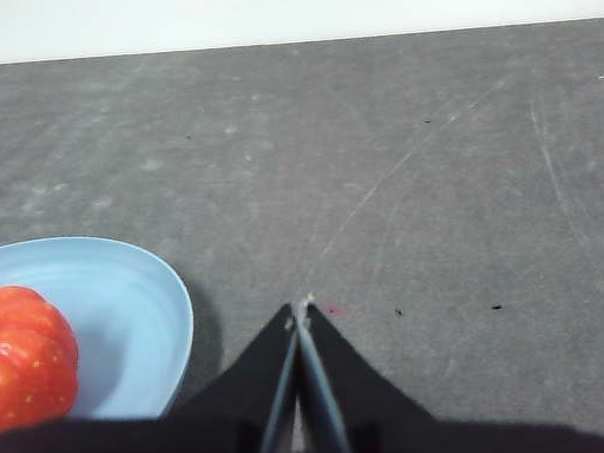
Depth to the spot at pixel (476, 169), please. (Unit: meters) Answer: 0.410 meters
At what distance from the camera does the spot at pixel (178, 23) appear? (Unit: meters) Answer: 0.720 meters
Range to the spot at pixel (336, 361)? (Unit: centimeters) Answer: 9.7 centimeters
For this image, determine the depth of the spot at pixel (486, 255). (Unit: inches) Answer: 12.9 inches
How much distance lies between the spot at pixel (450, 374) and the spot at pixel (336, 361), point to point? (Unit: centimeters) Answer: 18.0 centimeters
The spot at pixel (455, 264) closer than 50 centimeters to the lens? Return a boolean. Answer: True
